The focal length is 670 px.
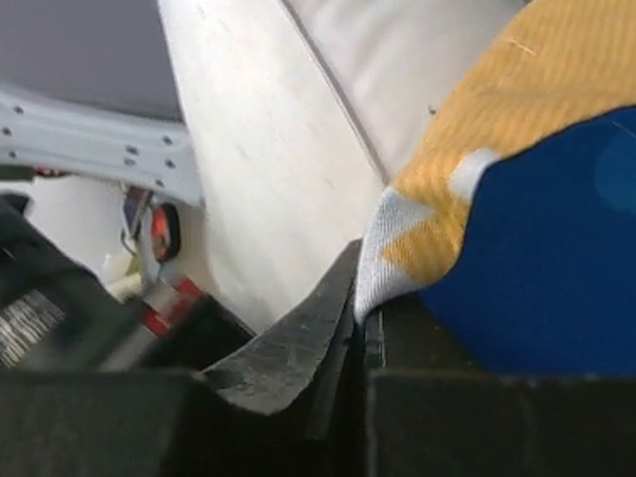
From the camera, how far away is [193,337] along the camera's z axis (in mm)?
235

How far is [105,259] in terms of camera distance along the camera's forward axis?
1291 millimetres

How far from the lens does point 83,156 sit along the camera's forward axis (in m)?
0.52

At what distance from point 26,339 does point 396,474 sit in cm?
22.7

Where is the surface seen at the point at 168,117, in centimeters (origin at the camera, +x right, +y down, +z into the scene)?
(-18.0, -14.8, 82.1)

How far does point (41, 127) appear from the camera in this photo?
20.15 inches

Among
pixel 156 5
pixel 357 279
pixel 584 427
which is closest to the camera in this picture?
pixel 584 427

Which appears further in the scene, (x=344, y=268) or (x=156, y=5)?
(x=156, y=5)

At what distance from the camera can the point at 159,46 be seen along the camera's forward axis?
780 millimetres

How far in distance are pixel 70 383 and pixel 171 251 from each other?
997 millimetres

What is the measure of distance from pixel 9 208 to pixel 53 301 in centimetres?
5.9

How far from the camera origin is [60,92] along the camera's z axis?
789mm

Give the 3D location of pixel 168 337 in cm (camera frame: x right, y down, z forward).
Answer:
(-4.8, 3.2, 23.0)

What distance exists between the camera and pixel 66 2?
69.4cm

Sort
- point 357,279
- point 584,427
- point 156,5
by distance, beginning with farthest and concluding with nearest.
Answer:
point 156,5 > point 357,279 > point 584,427

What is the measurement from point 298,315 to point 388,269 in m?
0.02

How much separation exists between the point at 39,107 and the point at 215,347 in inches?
13.60

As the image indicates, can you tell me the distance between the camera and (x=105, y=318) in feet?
0.78

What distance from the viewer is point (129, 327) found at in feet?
0.77

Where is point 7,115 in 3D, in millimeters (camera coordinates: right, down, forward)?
(-227, -91, 508)

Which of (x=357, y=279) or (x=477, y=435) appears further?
(x=357, y=279)
